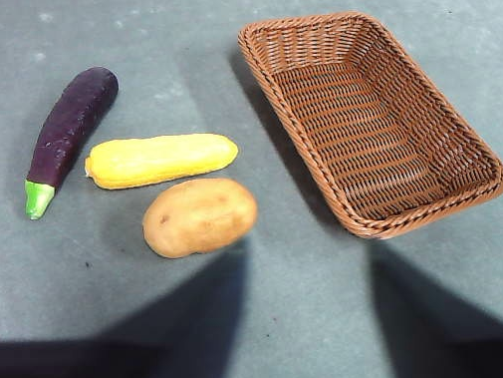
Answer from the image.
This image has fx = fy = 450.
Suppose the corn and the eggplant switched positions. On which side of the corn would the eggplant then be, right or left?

Right.

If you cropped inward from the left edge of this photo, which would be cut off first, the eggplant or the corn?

The eggplant.

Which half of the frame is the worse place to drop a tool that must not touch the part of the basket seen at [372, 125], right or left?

Right.

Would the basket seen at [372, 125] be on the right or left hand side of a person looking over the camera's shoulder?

Right.

